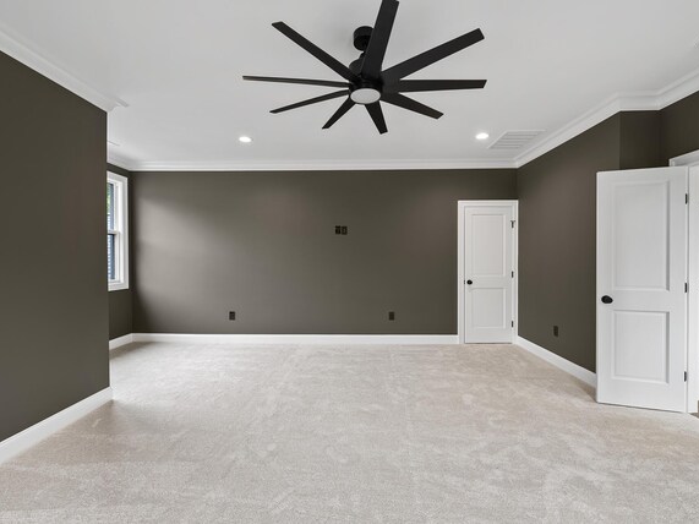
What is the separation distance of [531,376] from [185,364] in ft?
13.1

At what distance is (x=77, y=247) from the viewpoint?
2.86 metres

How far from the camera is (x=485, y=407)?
118 inches

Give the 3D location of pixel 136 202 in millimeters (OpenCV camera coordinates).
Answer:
(-3251, -909, 5362)

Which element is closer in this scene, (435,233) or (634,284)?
(634,284)

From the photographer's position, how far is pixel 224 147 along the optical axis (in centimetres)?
458

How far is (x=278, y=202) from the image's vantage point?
531cm

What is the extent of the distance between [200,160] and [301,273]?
2.25 metres

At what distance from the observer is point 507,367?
4.08 metres

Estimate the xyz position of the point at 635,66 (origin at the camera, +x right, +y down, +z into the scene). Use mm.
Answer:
(2149, -1465, 2610)

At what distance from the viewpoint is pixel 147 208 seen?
5361mm

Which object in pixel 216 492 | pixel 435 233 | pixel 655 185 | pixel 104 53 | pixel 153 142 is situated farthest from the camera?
pixel 435 233

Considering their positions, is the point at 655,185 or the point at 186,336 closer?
the point at 655,185

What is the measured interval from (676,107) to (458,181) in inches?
100

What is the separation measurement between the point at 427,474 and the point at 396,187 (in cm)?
399

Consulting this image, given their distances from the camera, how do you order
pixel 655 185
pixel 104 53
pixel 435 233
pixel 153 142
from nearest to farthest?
1. pixel 104 53
2. pixel 655 185
3. pixel 153 142
4. pixel 435 233

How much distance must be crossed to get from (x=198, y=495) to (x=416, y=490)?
46.4 inches

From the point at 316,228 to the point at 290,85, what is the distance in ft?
8.59

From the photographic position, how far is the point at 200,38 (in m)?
2.26

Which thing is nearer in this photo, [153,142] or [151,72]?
[151,72]

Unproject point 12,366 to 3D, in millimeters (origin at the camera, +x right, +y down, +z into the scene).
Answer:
(-2202, 684, 2302)

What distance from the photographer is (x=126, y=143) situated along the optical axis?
441 centimetres

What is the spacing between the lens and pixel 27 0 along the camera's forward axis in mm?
1950
